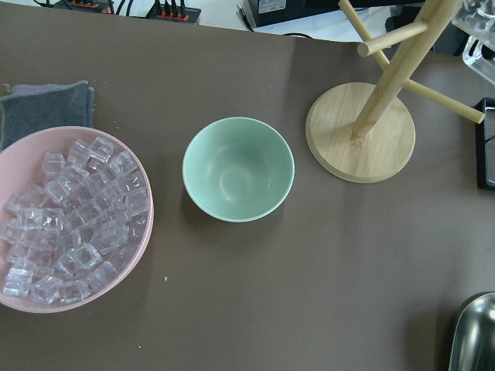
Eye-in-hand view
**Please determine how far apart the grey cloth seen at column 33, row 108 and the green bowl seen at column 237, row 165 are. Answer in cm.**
I get 30.4 centimetres.

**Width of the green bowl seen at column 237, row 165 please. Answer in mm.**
About 133 millimetres across.

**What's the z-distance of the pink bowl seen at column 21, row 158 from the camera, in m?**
Somewhere near 0.410 metres.

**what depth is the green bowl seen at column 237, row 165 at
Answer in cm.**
Around 47.4 centimetres.

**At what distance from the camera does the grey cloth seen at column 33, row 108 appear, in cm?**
Estimated at 50.7 centimetres.

